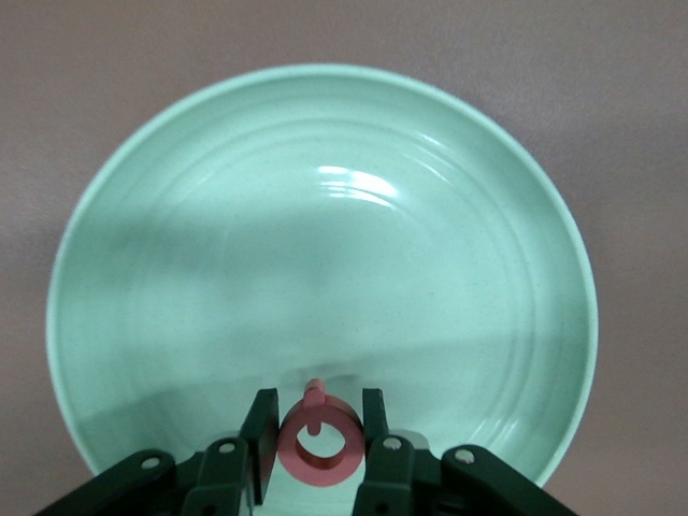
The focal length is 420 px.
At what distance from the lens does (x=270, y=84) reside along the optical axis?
0.458ft

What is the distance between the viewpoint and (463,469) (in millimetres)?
103

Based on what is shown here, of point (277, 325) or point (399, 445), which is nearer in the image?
point (399, 445)

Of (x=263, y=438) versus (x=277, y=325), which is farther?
(x=277, y=325)

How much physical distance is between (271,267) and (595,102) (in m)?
0.143

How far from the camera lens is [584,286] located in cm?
14.5

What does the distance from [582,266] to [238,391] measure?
0.142m

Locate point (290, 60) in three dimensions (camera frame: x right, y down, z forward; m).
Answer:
(-0.021, -0.077, 0.160)

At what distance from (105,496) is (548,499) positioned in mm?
101

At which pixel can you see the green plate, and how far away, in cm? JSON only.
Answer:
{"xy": [129, 215], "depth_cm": 15.6}

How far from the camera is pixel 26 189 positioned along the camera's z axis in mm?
166

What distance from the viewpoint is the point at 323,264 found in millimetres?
167

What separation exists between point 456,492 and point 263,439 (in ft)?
0.197

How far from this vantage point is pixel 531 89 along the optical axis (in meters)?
0.161

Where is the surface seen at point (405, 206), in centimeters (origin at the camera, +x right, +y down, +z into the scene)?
(2.3, -2.1, 16.3)

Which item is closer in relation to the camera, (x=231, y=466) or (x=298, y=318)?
(x=231, y=466)

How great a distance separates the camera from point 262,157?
15.8 cm

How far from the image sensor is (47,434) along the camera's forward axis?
0.597 ft
